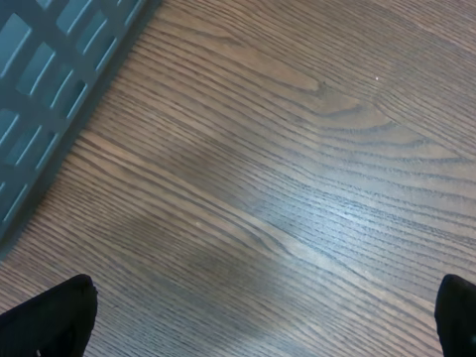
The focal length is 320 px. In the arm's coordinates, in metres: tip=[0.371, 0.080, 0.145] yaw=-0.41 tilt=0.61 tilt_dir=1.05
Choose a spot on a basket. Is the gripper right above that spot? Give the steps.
Basket: at (11, 89)
Spot straight below the gripper: (244, 253)
Error right in the picture ~ -0.109 m
Error up in the picture ~ 0.080 m
Picture right, in the arm's axes = (cos(yaw), sin(yaw)) = (cos(-0.41), sin(-0.41)) = (0.917, -0.399)
Picture up, in the arm's axes = (-sin(yaw), cos(yaw)) = (0.399, 0.917)
Move = error right * picture right + error up * picture up = -0.109 * (0.917, -0.399) + 0.080 * (0.399, 0.917) = (-0.068, 0.117) m
New position = tip + move = (0.371, 0.080) + (-0.068, 0.117) = (0.303, 0.197) m
Length of the move = sqrt((-0.068)**2 + 0.117**2) = 0.135 m
Lined up (within 0.02 m)? 0.135 >= 0.02, so no
